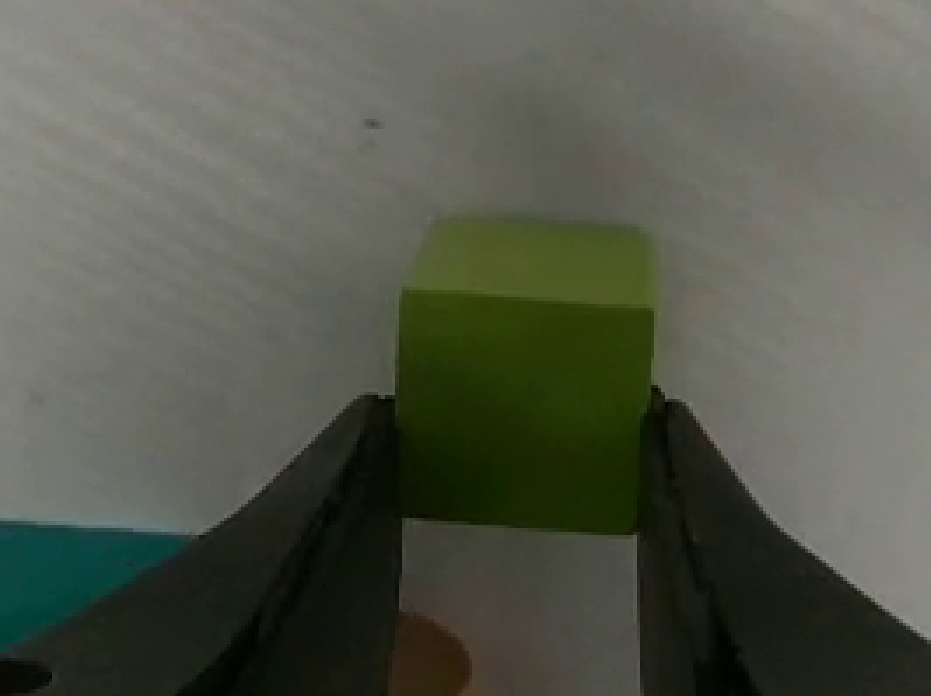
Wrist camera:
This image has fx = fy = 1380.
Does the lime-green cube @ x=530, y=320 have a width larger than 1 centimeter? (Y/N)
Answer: Y
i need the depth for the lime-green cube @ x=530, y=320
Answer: about 13.2 centimeters
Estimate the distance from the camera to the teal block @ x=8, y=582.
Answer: about 15.8 centimeters
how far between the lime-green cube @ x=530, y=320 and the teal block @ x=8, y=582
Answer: about 7.4 centimeters
